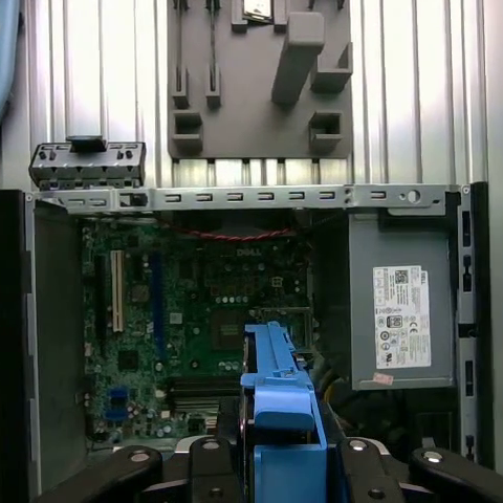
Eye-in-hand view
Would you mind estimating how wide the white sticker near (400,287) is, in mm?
It measures about 41 millimeters.
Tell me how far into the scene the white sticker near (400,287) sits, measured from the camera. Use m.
Its depth is about 0.315 meters.
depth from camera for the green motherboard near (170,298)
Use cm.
44.9 centimeters or so.
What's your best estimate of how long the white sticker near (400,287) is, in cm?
Probably 7.7 centimeters.
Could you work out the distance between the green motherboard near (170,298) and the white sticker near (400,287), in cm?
It comes to 24.3 centimeters.
